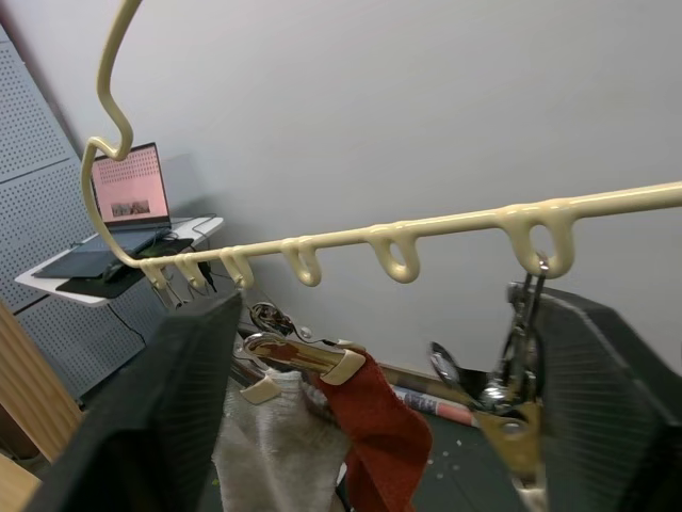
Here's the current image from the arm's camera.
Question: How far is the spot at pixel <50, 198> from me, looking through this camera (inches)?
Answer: 55.3 in

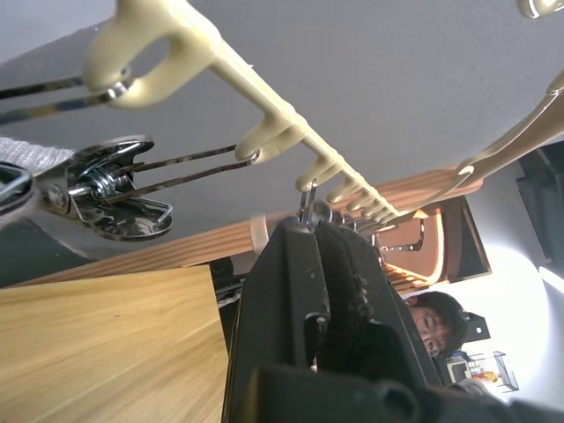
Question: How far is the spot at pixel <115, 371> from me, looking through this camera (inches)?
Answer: 13.5 in

